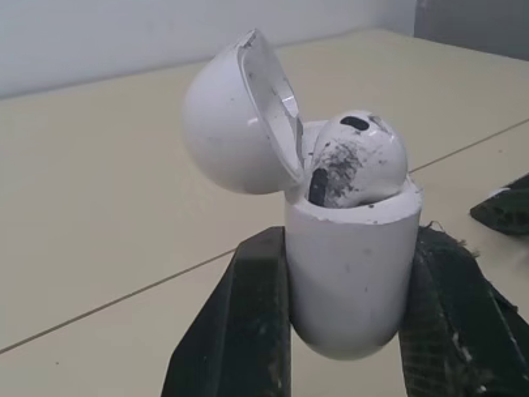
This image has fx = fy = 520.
Operator: If the robot picked up the earbud, which horizontal direction would it need to carry it to reach the rounded lid?
A: left B: right
Robot: A
Operator: Given a 3 centimeters finger opening, is the earbud narrow enough?
A: Yes B: No
Robot: A
Operator: In terms of width, is the rounded lid larger than 4 centimeters?
A: No B: Yes
Robot: A
